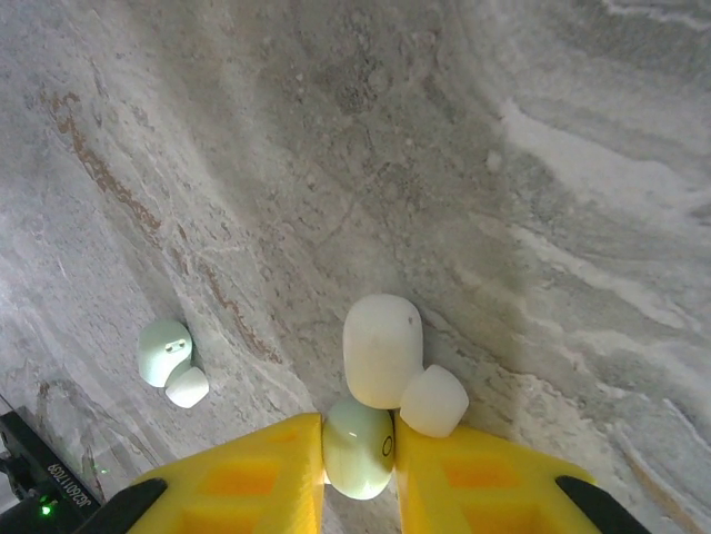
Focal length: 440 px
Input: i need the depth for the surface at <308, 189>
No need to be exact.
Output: about 9cm
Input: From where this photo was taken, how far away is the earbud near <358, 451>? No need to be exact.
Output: about 8cm
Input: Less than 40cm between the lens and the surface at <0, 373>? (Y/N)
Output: Y
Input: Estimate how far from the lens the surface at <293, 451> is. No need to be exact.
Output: about 7cm
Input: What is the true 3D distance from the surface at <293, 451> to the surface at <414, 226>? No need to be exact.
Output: about 4cm
